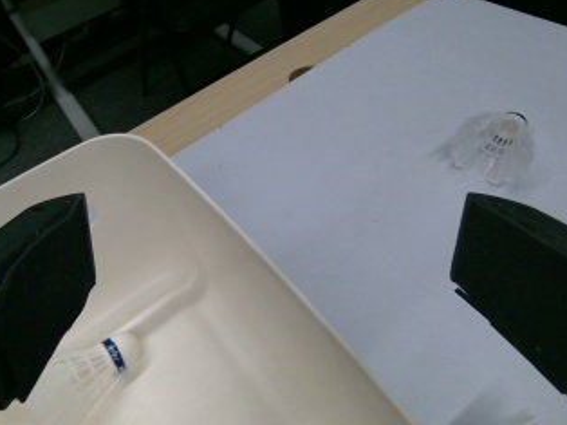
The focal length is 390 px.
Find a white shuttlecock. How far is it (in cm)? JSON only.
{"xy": [492, 145], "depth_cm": 36.7}
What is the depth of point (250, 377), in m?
0.28
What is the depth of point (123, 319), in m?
0.31
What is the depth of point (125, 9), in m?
1.87
